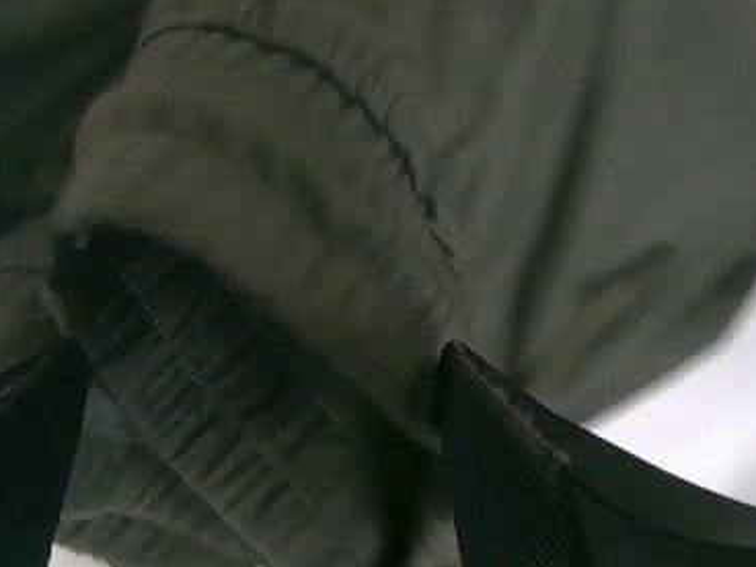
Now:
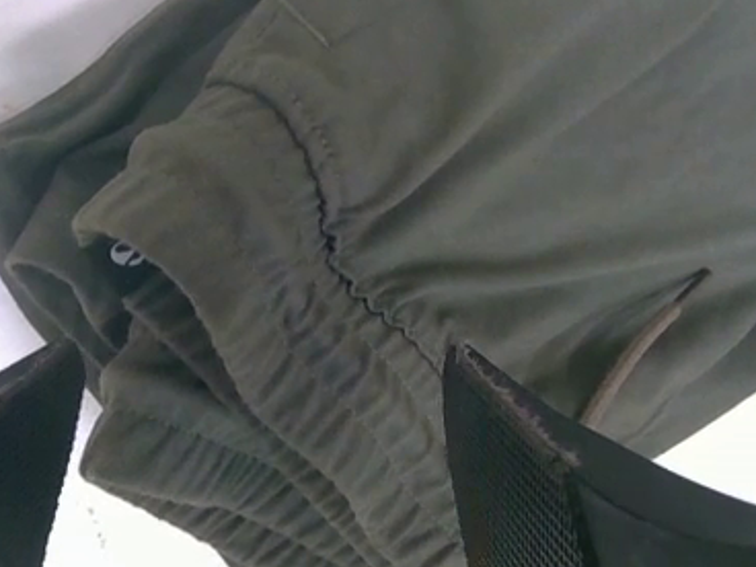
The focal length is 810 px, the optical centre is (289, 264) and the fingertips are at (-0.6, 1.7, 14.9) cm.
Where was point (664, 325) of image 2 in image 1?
[620, 307]
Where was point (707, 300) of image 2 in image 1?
[663, 276]
